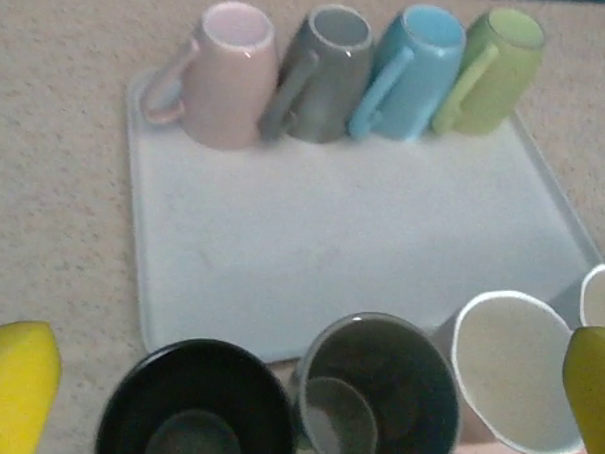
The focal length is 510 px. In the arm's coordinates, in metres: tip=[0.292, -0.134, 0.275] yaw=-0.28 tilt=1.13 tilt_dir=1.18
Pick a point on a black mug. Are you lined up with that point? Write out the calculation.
Black mug: pixel (195, 429)
Going straight down, the gripper lands: below the picture
Gap right in the picture ≈ -0.009 m
Gap up in the picture ≈ 0.028 m
Picture right, in the arm's axes = (cos(yaw), sin(yaw)) = (cos(-0.28), sin(-0.28)) = (0.961, -0.276)
Picture up, in the arm's axes = (-sin(yaw), cos(yaw)) = (0.276, 0.961)
Move = gap right · picture right + gap up · picture up = -0.009 · (0.961, -0.276) + 0.028 · (0.276, 0.961) = (-0.001, 0.029) m
Target = tip + move = (0.292, -0.134) + (-0.001, 0.029) = (0.291, -0.105) m
Length of the move = √((-0.001)² + 0.029²) = 0.029 m
Lined up (within 0.02 m)? 0.029 ≥ 0.02, so no
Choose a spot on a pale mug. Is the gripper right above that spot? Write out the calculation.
Pale mug: pixel (520, 370)
Going straight down, the gripper lands: below the picture
Gap right in the picture ≈ 0.169 m
Gap up in the picture ≈ 0.056 m
Picture right, in the arm's axes = (cos(yaw), sin(yaw)) = (cos(-0.28), sin(-0.28)) = (0.961, -0.276)
Picture up, in the arm's axes = (-sin(yaw), cos(yaw)) = (0.276, 0.961)
Move = gap right · picture right + gap up · picture up = 0.169 · (0.961, -0.276) + 0.056 · (0.276, 0.961) = (0.178, 0.007) m
Target = tip + move = (0.292, -0.134) + (0.178, 0.007) = (0.470, -0.127) m
Length of the move = √(0.178² + 0.007²) = 0.178 m
Lined up (within 0.02 m)? 0.178 ≥ 0.02, so no
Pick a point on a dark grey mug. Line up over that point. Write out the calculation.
Dark grey mug: pixel (379, 403)
Going straight down, the gripper lands: below the picture
Gap right in the picture ≈ 0.101 m
Gap up in the picture ≈ 0.046 m
Picture right, in the arm's axes = (cos(yaw), sin(yaw)) = (cos(-0.28), sin(-0.28)) = (0.961, -0.276)
Picture up, in the arm's axes = (-sin(yaw), cos(yaw)) = (0.276, 0.961)
Move = gap right · picture right + gap up · picture up = 0.101 · (0.961, -0.276) + 0.046 · (0.276, 0.961) = (0.110, 0.016) m
Target = tip + move = (0.292, -0.134) + (0.110, 0.016) = (0.402, -0.118) m
Length of the move = √(0.110² + 0.016²) = 0.111 m
Lined up to begin with (within 0.02 m)? 0.111 ≥ 0.02, so no
